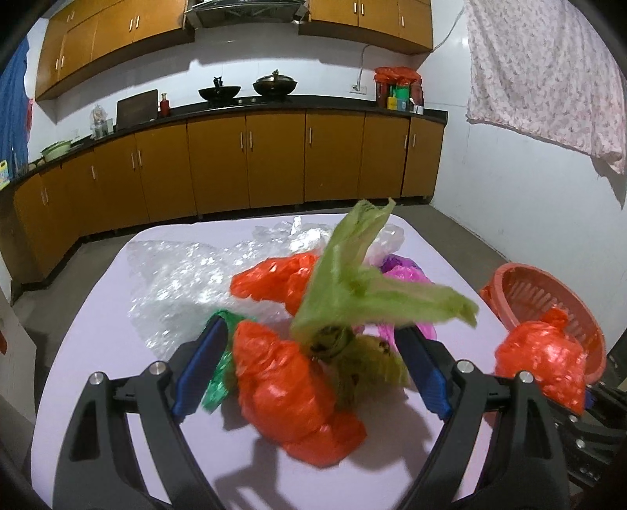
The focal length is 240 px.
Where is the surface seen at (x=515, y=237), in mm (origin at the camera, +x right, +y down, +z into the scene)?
(1284, -119, 1120)

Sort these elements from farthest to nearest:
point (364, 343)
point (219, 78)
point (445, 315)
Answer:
point (219, 78) → point (364, 343) → point (445, 315)

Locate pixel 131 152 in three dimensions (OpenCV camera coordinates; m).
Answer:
(-1.161, -0.665, 1.108)

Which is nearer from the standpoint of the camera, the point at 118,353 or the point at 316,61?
the point at 118,353

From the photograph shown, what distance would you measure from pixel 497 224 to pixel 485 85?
3.228 ft

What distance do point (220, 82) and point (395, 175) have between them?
146.5 centimetres

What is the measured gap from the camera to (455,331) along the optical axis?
8.48 inches

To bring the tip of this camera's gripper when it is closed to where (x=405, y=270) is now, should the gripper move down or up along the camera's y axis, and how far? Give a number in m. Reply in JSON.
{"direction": "up", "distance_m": 0.021}

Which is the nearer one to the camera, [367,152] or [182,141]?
[182,141]

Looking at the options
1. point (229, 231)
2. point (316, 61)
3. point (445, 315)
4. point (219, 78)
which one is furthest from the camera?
point (316, 61)

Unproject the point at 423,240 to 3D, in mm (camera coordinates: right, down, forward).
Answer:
(191, -27, 382)

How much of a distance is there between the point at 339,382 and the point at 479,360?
0.153 meters

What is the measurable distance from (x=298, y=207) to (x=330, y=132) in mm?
588

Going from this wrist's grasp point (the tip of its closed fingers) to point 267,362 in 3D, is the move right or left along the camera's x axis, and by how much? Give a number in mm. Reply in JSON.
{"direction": "left", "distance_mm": 27}

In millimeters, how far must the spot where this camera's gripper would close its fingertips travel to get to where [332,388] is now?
51

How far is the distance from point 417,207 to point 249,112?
4.850 ft

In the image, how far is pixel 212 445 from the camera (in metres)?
0.122

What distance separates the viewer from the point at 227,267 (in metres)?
0.210

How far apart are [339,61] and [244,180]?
1.363m

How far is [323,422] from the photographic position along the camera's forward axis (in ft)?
0.366

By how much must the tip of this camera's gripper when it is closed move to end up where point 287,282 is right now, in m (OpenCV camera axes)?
(-0.018, -0.015, 0.047)

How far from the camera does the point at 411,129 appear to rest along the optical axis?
1.505 meters

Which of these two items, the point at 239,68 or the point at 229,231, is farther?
the point at 239,68

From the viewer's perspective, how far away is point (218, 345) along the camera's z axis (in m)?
0.093

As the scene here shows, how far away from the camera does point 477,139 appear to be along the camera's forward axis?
1.259 m

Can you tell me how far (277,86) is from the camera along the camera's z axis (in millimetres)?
1315

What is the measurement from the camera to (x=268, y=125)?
51.42 inches
